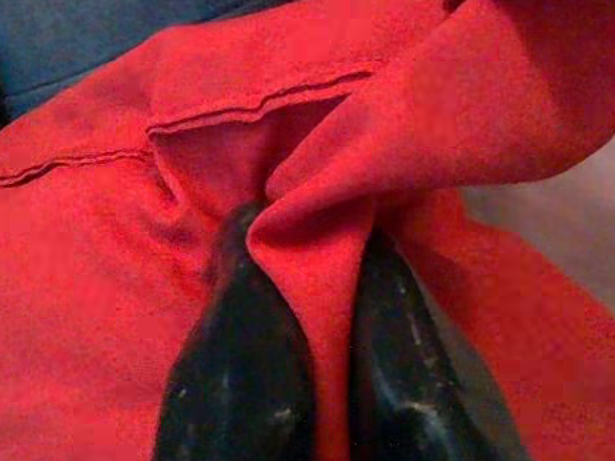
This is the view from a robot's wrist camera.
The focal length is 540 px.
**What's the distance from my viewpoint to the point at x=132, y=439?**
That's 97 mm.

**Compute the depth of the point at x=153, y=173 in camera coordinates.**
112 mm.

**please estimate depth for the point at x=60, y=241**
Estimated at 113 mm.

